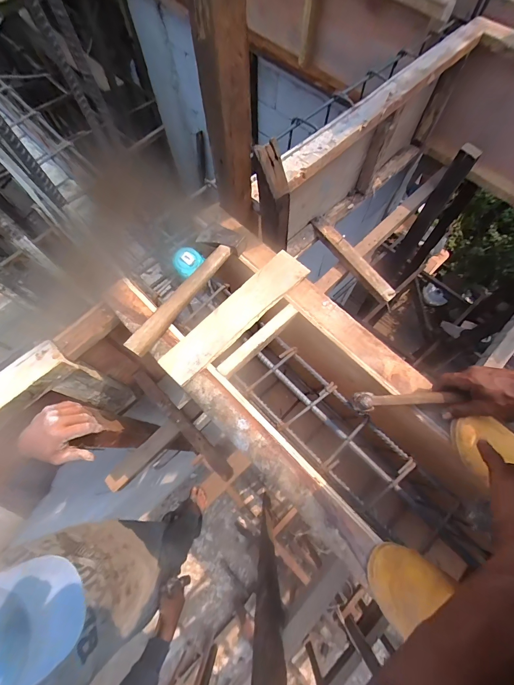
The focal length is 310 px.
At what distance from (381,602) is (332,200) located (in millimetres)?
1137

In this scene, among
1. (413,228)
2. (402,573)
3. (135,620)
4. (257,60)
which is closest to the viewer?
(402,573)

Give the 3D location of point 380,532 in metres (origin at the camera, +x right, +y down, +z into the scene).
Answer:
(0.200, 0.308, 0.496)

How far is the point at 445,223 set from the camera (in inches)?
73.20

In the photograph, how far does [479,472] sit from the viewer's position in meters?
0.472

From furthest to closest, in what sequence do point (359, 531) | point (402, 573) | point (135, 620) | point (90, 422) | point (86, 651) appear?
point (135, 620)
point (86, 651)
point (90, 422)
point (359, 531)
point (402, 573)

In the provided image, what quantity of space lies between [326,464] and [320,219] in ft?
2.805

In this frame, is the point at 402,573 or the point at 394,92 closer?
the point at 402,573

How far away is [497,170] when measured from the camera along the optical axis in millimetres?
1130

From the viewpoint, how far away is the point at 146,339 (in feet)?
1.848

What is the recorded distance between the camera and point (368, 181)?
3.725 ft

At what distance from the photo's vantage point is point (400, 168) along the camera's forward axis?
4.242 ft

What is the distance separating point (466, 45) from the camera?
904 millimetres

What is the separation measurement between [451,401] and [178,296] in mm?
521

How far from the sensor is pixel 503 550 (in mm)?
270

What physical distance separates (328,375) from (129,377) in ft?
1.906

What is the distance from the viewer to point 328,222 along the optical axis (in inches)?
43.77

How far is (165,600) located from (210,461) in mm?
440

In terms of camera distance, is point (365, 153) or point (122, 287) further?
point (365, 153)

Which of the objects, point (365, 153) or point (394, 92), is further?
point (365, 153)

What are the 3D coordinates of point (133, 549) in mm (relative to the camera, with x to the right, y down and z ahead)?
(-359, 602, 887)

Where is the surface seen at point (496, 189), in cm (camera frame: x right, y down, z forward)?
(94.3, -60.0, 119.9)

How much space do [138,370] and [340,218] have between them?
90.5 centimetres
